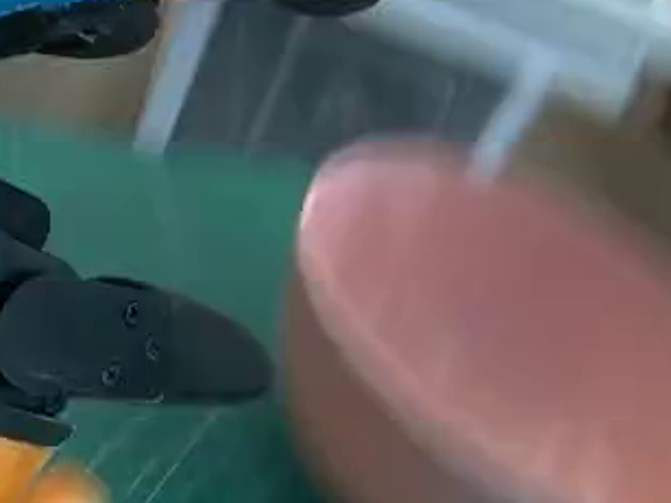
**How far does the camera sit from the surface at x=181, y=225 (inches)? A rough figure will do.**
~16 inches.

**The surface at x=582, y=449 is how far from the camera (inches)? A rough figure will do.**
~15 inches.

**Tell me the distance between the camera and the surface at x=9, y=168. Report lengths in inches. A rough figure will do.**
~15 inches.

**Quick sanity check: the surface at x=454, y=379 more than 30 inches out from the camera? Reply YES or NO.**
NO.

